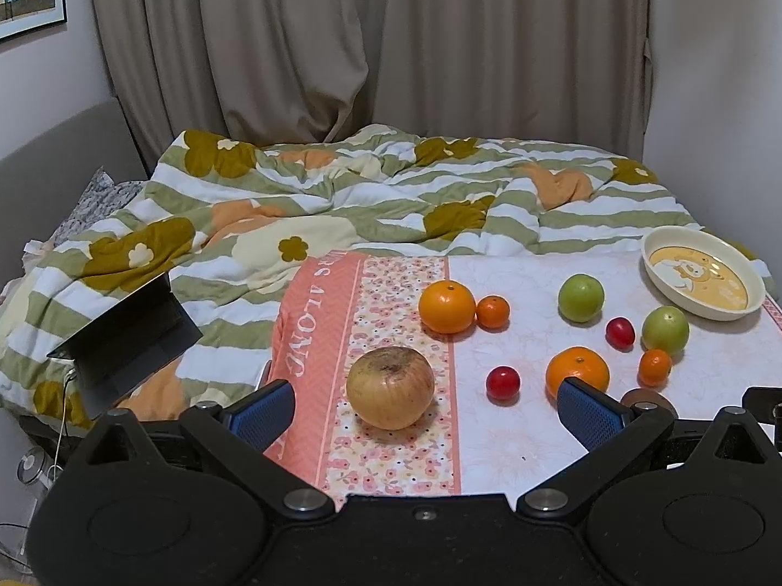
Edge to edge, the red cherry tomato at (503, 381) spans 0.031 m.
From the image, the width of the brownish-yellow round fruit at (391, 383) is estimated at 0.071 m.
